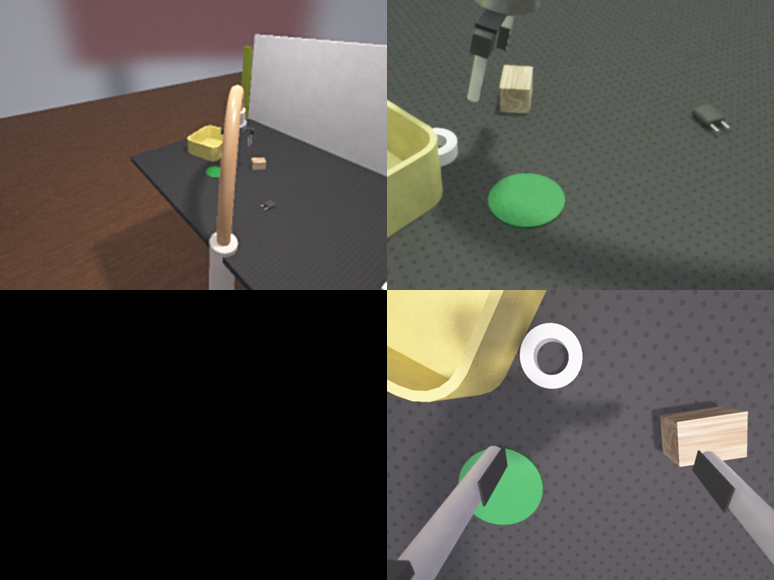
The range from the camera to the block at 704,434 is 0.20 m.
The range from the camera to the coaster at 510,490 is 0.25 m.
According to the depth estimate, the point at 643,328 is 0.22 m from the camera.
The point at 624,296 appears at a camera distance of 0.21 m.
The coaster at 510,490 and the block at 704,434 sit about 0.20 m from each other.
